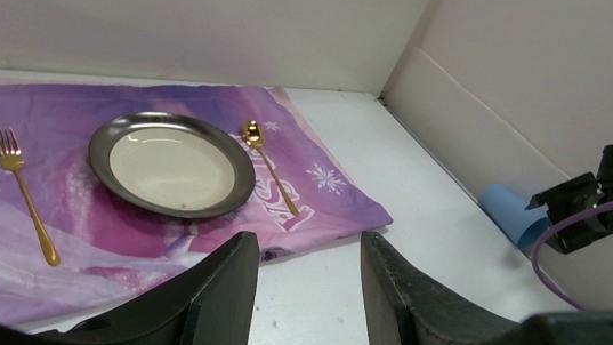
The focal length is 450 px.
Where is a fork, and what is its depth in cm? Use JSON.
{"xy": [5, 138], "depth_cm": 55.0}
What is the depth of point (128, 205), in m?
0.554
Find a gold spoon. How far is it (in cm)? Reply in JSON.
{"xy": [253, 135], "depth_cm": 76.8}
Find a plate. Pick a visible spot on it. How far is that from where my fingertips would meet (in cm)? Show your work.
Where the fingertips would meet: at (306, 239), depth ≈ 14.9 cm
Plate: at (169, 163), depth ≈ 63.1 cm
Ahead = object depth - fingertip depth = 63.1 - 14.9 = 48.2 cm
Right of the fingertips ≈ -21.3 cm
Down from the fingertips ≈ -5.4 cm
Straight-line distance = √(ahead² + right² + down²) = √(48.2² + (-21.3)² + (-5.4)²) = 53.0 cm
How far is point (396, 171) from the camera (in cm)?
89.3
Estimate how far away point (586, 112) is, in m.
0.802
